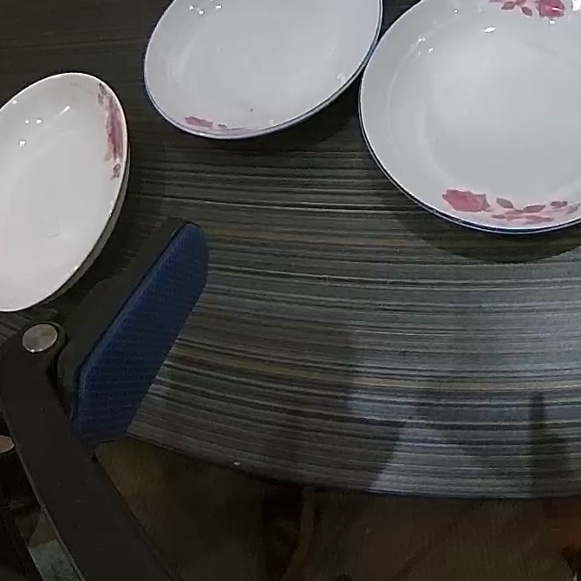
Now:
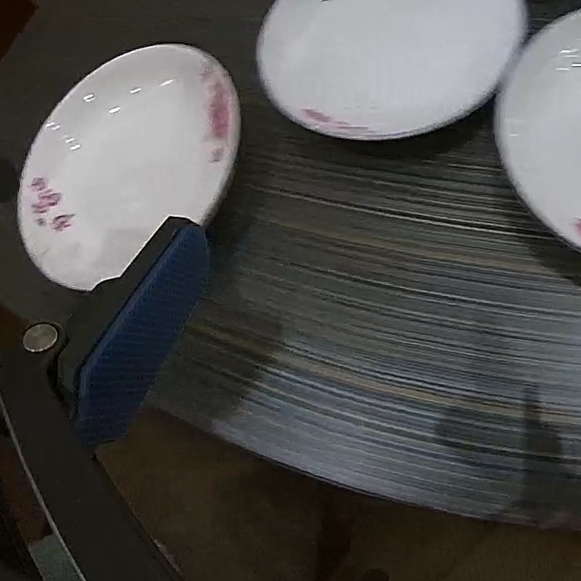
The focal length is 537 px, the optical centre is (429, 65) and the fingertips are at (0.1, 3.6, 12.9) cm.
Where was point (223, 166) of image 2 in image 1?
[120, 181]
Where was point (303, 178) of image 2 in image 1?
[192, 182]
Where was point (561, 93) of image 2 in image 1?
[424, 73]
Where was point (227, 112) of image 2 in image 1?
[121, 131]
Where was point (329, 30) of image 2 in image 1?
[207, 42]
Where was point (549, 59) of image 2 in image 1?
[410, 43]
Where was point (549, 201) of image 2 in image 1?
[417, 176]
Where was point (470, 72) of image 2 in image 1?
[335, 64]
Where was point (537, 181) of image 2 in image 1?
[404, 159]
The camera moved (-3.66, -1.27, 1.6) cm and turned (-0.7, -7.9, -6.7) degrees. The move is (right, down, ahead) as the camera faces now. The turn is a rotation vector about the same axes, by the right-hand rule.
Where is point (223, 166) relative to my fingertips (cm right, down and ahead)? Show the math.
In image 1: (120, 181)
Lens distortion: too large to triangulate
Depth by eye ≈ 30.0 cm
Right of the camera ≈ -12.3 cm
Down from the camera ≈ 6.0 cm
Offset = (right, down, depth) − fingertips = (-12.3, 6.0, 30.0) − (0.1, 3.6, 12.9) = (-12.4, 2.4, 17.1) cm
Between the fingers? no
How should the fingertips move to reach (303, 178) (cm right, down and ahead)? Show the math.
In image 1: (192, 182)
Lens distortion: too large to triangulate
Depth by eye ≈ 31.1 cm
Right of the camera ≈ -7.6 cm
Down from the camera ≈ 6.8 cm
Offset = (right, down, depth) − fingertips = (-7.6, 6.8, 31.1) − (0.1, 3.6, 12.9) = (-7.7, 3.2, 18.2) cm
Between the fingers? no
